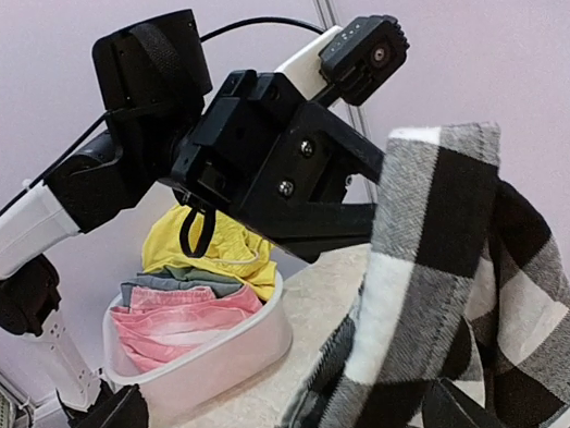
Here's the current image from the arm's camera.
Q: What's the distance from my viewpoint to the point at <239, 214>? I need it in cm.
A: Approximately 16.5 centimeters.
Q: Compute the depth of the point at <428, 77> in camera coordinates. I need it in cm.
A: The camera is 60.0 centimeters from the point at <428, 77>.
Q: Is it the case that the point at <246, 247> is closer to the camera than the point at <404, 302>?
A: Nope
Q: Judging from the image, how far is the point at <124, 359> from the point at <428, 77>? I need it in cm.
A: Approximately 74.0 centimeters.
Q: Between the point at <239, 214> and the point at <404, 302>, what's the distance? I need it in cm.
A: About 8.4 centimeters apart.
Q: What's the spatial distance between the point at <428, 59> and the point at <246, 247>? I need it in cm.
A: That's roughly 45.4 centimeters.
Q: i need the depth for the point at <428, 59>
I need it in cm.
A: It's roughly 57.6 centimeters from the lens.
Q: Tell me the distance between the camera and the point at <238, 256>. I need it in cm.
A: I'd say 62.4 centimeters.
